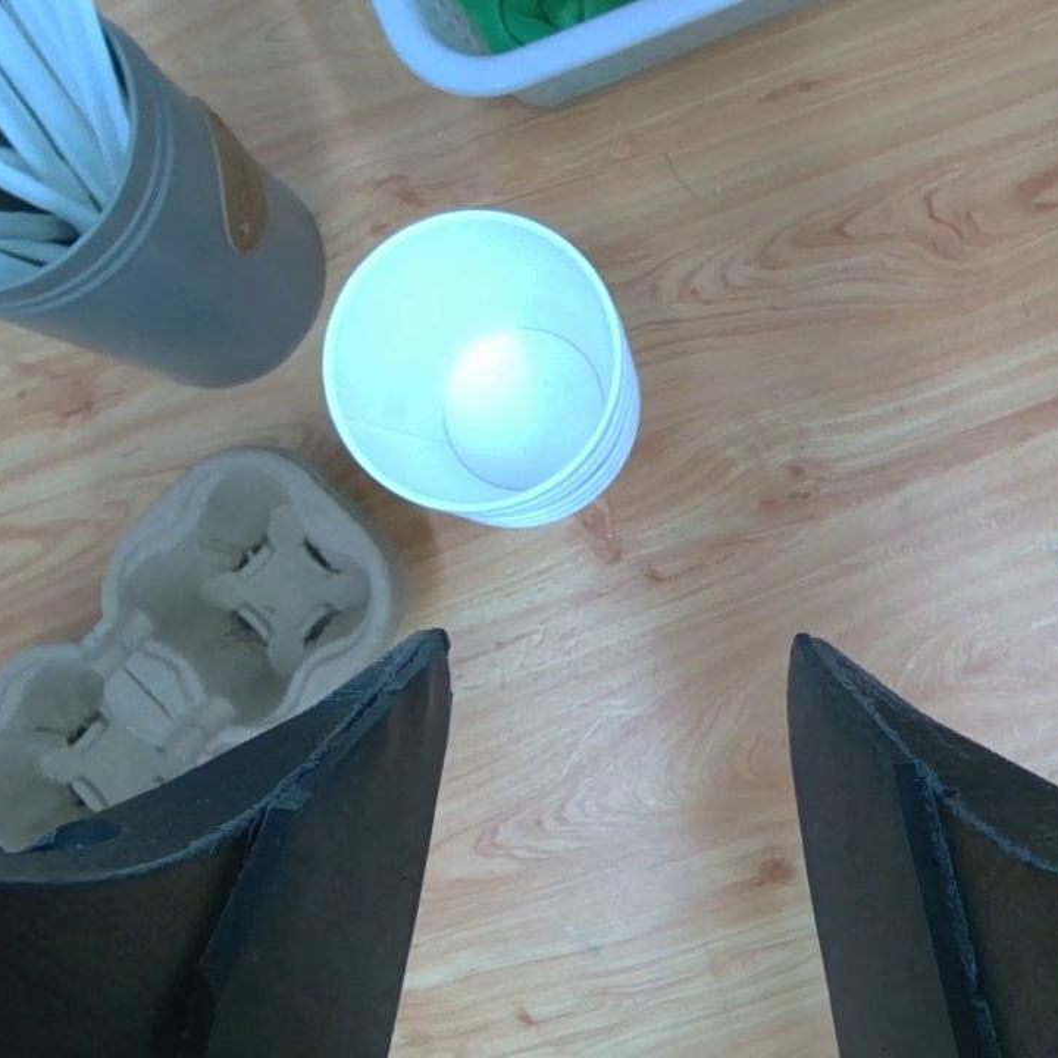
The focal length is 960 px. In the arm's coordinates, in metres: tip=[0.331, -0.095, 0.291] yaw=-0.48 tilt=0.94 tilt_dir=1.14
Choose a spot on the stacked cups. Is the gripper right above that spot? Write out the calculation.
Stacked cups: at (481, 365)
Going straight down, the gripper lands at: (668, 617)
Offset right in the picture ~ -0.070 m
Offset up in the picture ~ 0.097 m
Picture right, in the arm's axes = (cos(yaw), sin(yaw)) = (cos(-0.48), sin(-0.48)) = (0.887, -0.462)
Picture up, in the arm's axes = (-sin(yaw), cos(yaw)) = (0.462, 0.887)
Move = offset right * picture right + offset up * picture up = -0.070 * (0.887, -0.462) + 0.097 * (0.462, 0.887) = (-0.017, 0.118) m
Target = tip + move = (0.331, -0.095) + (-0.017, 0.118) = (0.314, 0.023) m
Length of the move = sqrt((-0.017)**2 + 0.118**2) = 0.119 m
Lined up (within 0.02 m)? 0.119 >= 0.02, so no
